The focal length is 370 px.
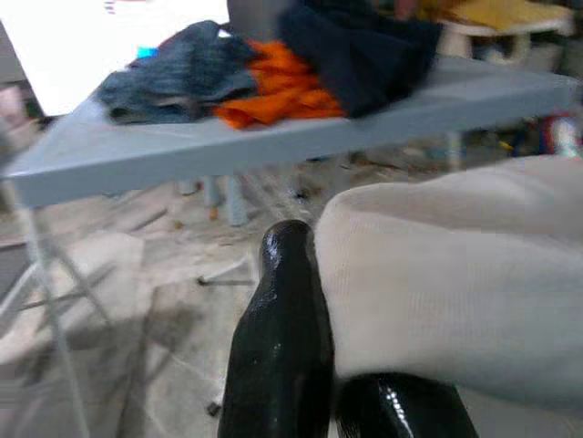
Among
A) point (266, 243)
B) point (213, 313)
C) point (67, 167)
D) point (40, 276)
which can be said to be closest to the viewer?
point (266, 243)

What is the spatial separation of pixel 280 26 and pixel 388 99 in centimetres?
20.2

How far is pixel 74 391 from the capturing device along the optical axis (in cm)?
78.9

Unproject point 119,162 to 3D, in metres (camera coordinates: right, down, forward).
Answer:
(-0.192, -0.057, 0.400)

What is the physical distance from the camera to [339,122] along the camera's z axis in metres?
0.436

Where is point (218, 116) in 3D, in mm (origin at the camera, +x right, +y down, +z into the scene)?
(-106, -134, 500)

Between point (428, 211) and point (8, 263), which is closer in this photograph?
point (428, 211)

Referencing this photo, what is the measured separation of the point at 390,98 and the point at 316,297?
43.5cm

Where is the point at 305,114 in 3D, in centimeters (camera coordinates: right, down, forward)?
(1.1, -12.5, 45.8)

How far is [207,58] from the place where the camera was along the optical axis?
0.495 m

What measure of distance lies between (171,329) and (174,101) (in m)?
0.804

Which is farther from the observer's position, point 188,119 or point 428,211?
point 188,119

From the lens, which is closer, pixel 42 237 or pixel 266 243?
pixel 266 243

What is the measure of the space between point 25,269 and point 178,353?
0.439m

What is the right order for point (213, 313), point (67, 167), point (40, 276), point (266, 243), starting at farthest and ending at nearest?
point (213, 313) → point (40, 276) → point (67, 167) → point (266, 243)

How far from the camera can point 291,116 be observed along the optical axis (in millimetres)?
459

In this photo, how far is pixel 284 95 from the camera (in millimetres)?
478

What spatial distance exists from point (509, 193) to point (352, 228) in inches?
1.73

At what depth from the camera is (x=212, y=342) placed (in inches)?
41.07

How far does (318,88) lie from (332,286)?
1.557 feet

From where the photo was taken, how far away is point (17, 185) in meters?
0.384

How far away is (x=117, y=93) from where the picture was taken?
0.513m

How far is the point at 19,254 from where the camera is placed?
2.764 feet
